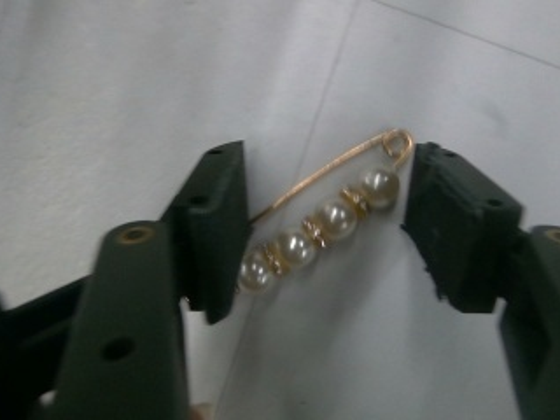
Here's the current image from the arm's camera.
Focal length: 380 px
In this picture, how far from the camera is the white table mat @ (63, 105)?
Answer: About 0.113 metres
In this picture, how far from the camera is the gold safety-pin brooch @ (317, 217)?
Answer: About 0.104 metres
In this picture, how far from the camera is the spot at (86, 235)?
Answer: About 0.113 metres
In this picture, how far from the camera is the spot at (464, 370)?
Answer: About 0.105 metres
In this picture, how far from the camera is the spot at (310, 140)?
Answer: About 0.108 metres
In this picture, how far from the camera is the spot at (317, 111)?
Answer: About 0.107 metres
